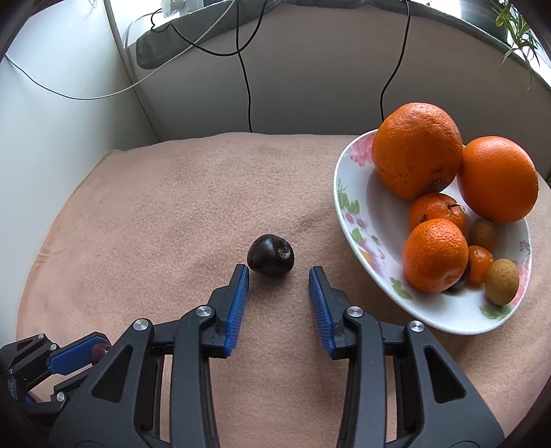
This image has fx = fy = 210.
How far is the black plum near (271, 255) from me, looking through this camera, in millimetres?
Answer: 114
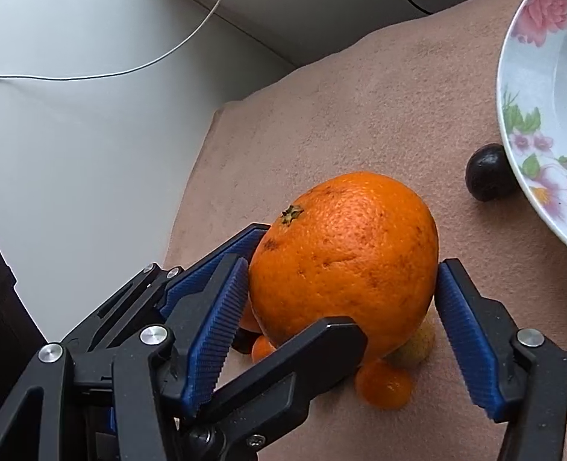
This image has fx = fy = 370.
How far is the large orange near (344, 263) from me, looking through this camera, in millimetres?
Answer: 97
